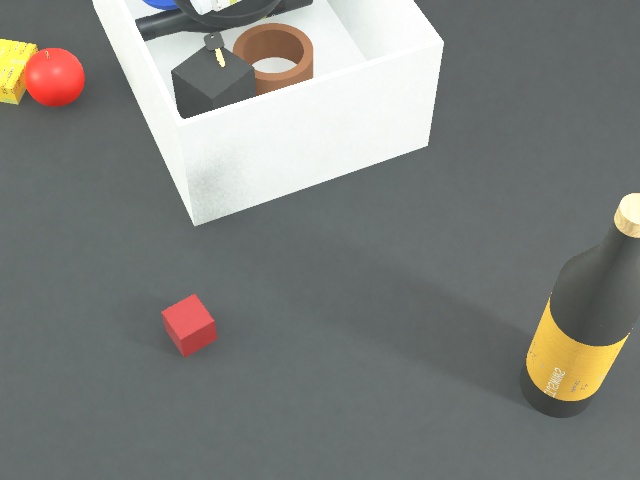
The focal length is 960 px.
Query: I'm trying to tell which is farther from the camera, the cube at [189, 325] or the key at [215, 45]. Use a full sentence.
Result: Of the cube at [189, 325] and the key at [215, 45], the more remote from the camera is the key.
Query: Is the box at [211, 82] nearer the camera than point [633, 316], or is it the reverse? Use a full sentence.
Result: In this photo, of the box at [211, 82] and point [633, 316], the one closer to the camera is point [633, 316].
Query: I'd like to know which is nearer the camera: point [227, 210] or point [604, 277]. Use a full sentence.
Result: Comparing point [227, 210] with point [604, 277], the nearer to the camera is point [604, 277].
Query: How far apart are the cube at [189, 325] and point [633, 316] in real space, point to point, in cm? Use a full sentence.
Result: The cube at [189, 325] and point [633, 316] sit about 43.0 cm from each other.
Query: Depth reading at point [606, 347], in cm? Tell me briefly.
Result: Point [606, 347] has a depth from the camera of 84.1 cm.
